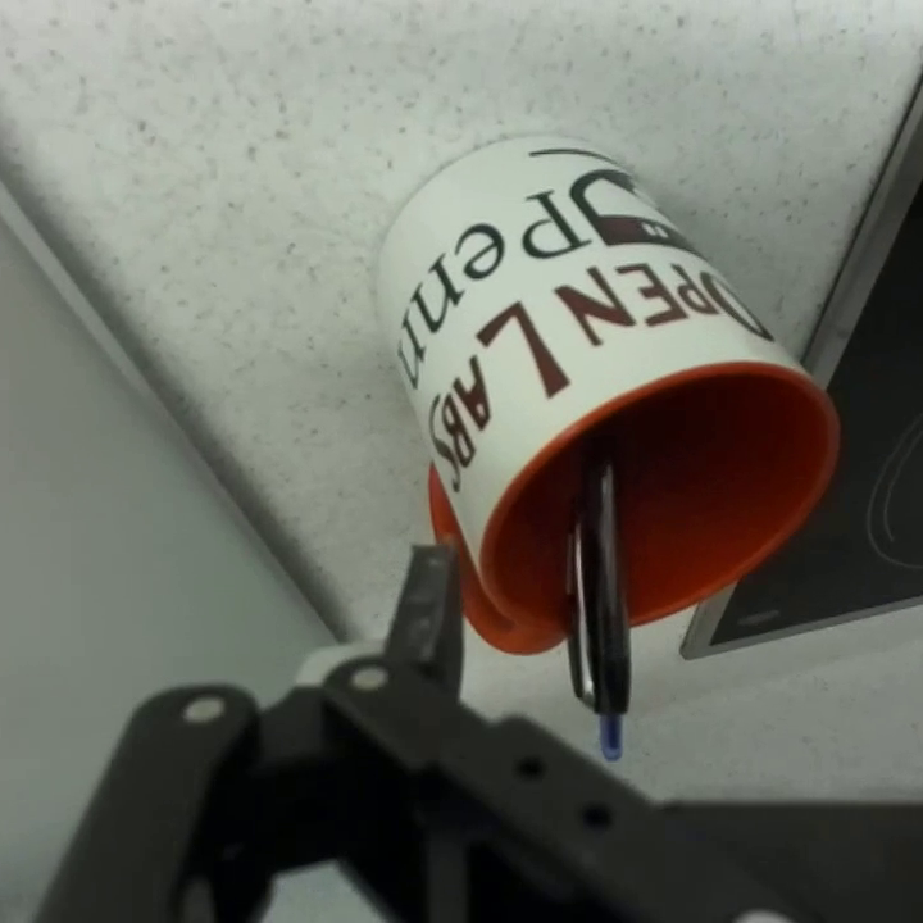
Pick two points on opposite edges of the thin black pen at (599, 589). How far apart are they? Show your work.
True size ≈ 6.2 cm
Edges: (599, 451), (599, 719)
Size in the image = 719 - 451 = 268 px
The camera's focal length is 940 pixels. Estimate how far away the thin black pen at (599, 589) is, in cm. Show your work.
Distance from the camera = focal length × true size / size in the image = 940 × 6.2 / 268 = 21.7 cm
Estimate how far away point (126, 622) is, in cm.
29.0
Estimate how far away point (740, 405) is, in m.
0.224
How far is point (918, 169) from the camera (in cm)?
28.5
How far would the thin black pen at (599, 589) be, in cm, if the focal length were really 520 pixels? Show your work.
Distance from the camera = focal length × true size / size in the image = 520 × 6.2 / 268 = 12.0 cm
